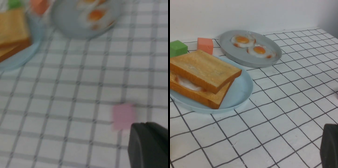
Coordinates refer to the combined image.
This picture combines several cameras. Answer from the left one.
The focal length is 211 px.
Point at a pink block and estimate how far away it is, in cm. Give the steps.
Pixel: (122, 116)
Endpoints: (123, 103), (125, 130)
Span in pixels = √((125 - 123)² + (130 - 103)²) = 27 px
True span ≈ 4.9 cm
Depth = focal length · true span / span in pixels = 211 · 4.9 / 27 = 38.3 cm
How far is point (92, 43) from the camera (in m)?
0.503
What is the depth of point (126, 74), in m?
0.441
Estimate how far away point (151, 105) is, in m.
0.397
